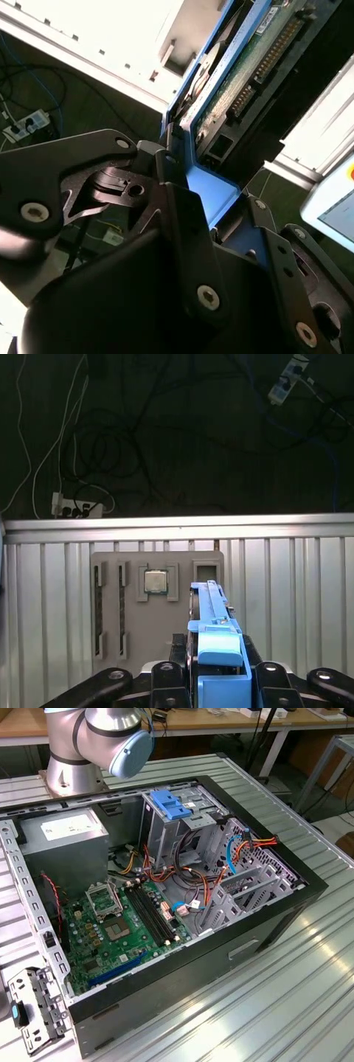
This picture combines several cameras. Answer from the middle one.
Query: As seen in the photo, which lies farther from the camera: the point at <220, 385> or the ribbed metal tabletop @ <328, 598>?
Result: The point at <220, 385> is deeper.
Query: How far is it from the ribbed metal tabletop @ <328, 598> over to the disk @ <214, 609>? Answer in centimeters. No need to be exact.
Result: Straight line: 35 cm.
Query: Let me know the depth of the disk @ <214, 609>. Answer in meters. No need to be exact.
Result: That's 0.17 m.
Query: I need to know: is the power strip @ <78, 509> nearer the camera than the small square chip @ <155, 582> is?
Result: nope
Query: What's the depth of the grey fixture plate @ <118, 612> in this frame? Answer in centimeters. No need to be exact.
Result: Roughly 44 cm.
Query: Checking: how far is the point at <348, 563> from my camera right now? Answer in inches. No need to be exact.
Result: About 17 in.
